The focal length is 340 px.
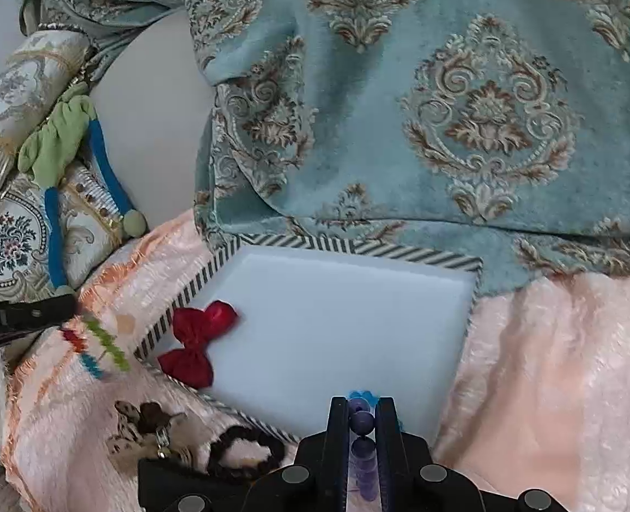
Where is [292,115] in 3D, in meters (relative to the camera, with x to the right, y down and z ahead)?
(-0.038, -0.216, 0.481)

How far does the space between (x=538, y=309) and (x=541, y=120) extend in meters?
0.22

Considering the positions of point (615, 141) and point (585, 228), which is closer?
point (615, 141)

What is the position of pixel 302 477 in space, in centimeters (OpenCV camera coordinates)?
(-0.4, 5.1, 6.6)

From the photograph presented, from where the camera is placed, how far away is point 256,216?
1.782 ft

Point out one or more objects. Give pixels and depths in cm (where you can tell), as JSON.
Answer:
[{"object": "purple bead bracelet", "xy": [363, 420]}, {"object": "peach blanket", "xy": [597, 400], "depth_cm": 18.4}, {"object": "black bracelet", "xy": [243, 452]}]

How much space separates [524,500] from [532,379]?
7.81 inches

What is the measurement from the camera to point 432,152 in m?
0.37

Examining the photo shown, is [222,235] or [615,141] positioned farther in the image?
[222,235]

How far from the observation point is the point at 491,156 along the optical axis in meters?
0.34

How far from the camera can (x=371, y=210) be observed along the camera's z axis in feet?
1.42

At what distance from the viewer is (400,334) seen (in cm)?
30.1

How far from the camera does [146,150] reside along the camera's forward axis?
0.70 meters

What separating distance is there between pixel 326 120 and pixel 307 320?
10.40 inches

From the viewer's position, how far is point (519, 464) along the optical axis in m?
0.17

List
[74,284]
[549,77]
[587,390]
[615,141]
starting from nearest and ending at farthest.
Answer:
[587,390]
[615,141]
[549,77]
[74,284]

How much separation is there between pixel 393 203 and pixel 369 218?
0.130 ft

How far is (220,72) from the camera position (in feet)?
1.44
